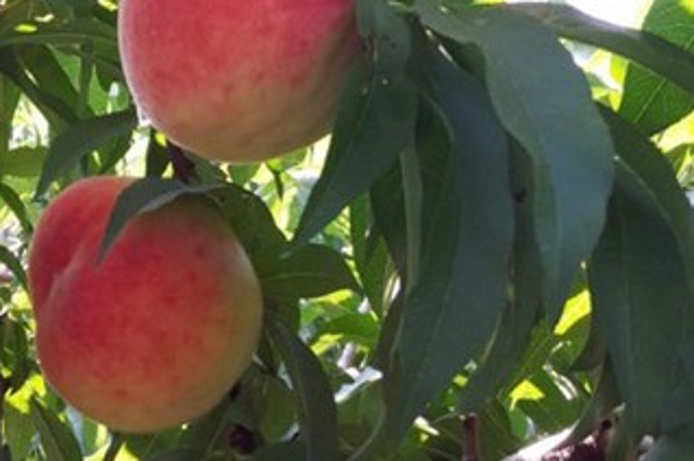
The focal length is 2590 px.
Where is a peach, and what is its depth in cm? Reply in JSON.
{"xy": [240, 25], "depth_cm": 80.8}
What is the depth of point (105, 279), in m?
0.961
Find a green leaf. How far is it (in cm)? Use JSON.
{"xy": [453, 251], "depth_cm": 77.4}
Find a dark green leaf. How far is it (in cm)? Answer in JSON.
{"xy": [542, 131], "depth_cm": 70.0}
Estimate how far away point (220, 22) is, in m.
0.812
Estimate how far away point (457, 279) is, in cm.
76.8
